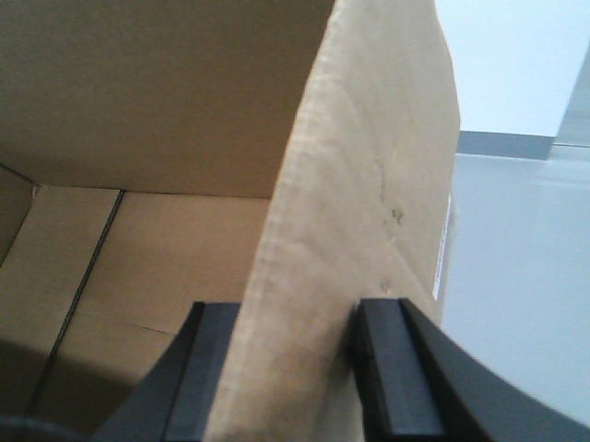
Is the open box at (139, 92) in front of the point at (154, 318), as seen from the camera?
yes
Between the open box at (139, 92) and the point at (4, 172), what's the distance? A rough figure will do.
~23cm
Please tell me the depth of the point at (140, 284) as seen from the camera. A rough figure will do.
~38cm
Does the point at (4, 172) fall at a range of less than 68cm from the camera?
yes
